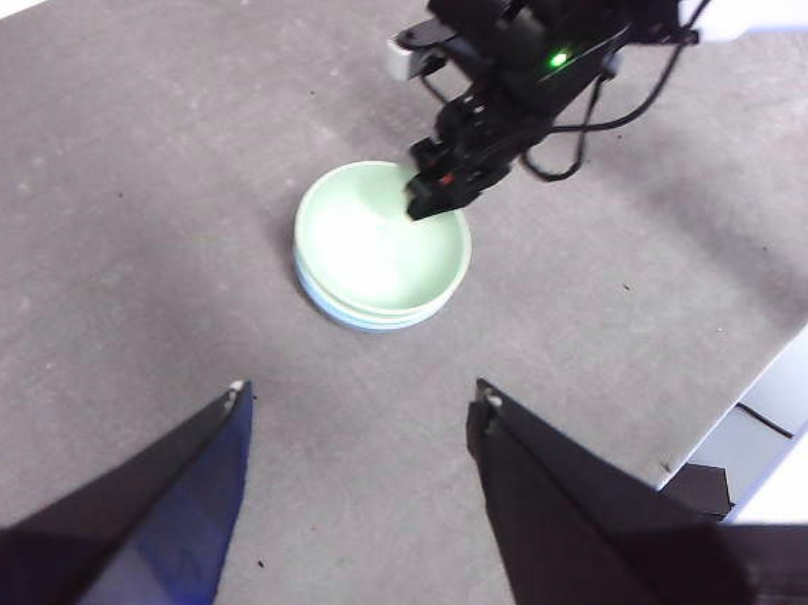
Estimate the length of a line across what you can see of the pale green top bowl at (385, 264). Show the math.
True span ≈ 15.3 cm
Edges: (316, 182), (445, 299)
Span in the image = √((445 − 316)² + (299 − 182)²) = 174 px
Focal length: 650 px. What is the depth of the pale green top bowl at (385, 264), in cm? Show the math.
Distance from the camera = focal length × true span / span in the image = 650 × 15.3 / 174 = 57.2 cm
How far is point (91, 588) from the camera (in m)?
0.070
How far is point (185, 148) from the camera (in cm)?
64.4
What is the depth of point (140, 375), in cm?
52.2
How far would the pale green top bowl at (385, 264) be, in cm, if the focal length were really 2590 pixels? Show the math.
Distance from the camera = focal length × true span / span in the image = 2590 × 15.3 / 174 = 227.7 cm
